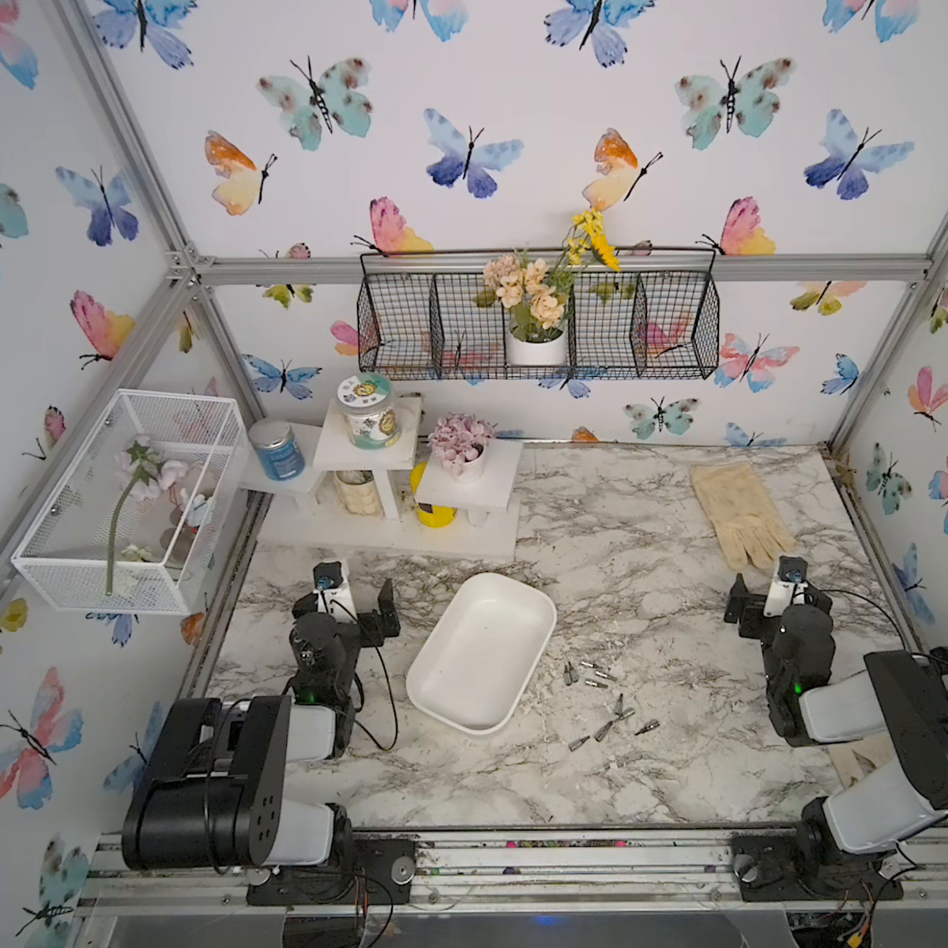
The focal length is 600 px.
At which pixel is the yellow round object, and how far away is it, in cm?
(437, 517), 105.9 cm
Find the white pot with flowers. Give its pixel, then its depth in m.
(535, 291), 0.827 m
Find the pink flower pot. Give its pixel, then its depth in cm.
(459, 441), 88.3 cm
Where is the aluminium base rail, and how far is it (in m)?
(533, 872), 0.763 m
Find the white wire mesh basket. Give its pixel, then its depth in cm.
(138, 501), 75.7 cm
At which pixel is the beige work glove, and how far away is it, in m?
(746, 527), 1.093 m
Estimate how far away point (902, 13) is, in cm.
72.9
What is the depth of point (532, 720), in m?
0.880
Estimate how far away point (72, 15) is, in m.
0.697
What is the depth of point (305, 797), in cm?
82.2
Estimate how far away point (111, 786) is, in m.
0.805
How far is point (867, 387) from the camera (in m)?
1.138
